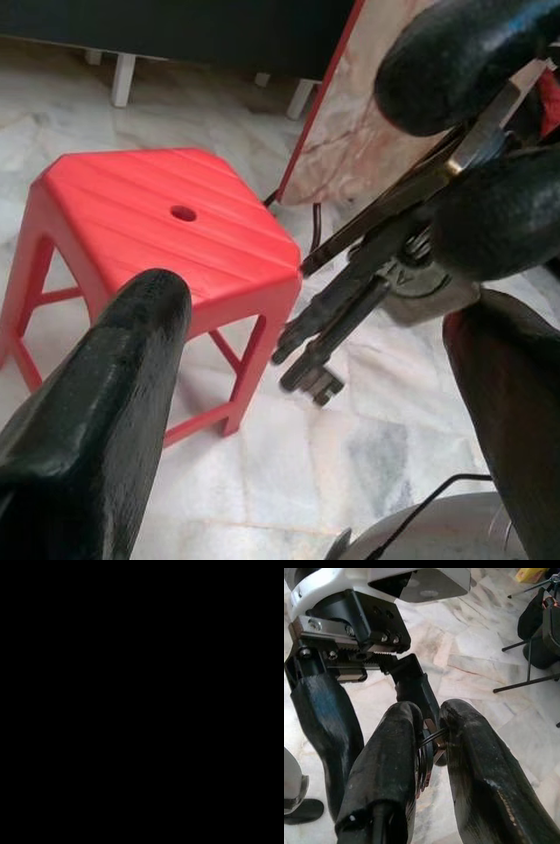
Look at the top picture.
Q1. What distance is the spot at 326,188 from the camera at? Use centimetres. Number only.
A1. 112.9

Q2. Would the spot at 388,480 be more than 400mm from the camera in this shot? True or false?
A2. true

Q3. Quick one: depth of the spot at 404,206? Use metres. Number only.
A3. 0.085

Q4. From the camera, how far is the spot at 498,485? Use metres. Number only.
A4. 0.080

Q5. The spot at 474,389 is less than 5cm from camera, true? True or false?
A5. false

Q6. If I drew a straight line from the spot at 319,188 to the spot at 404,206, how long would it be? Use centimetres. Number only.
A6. 104.8

